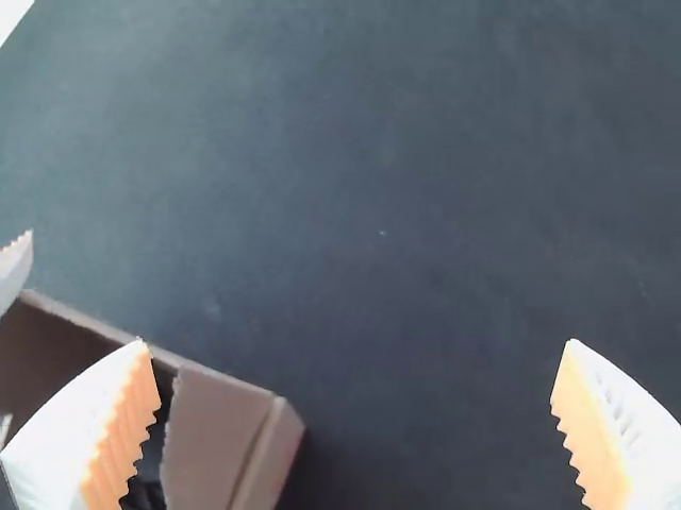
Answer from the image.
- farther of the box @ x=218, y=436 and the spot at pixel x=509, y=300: The spot at pixel x=509, y=300.
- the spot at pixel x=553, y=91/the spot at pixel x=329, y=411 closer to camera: The spot at pixel x=329, y=411.
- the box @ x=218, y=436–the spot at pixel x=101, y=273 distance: 23 cm.
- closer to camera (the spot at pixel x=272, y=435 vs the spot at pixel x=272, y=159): The spot at pixel x=272, y=435.
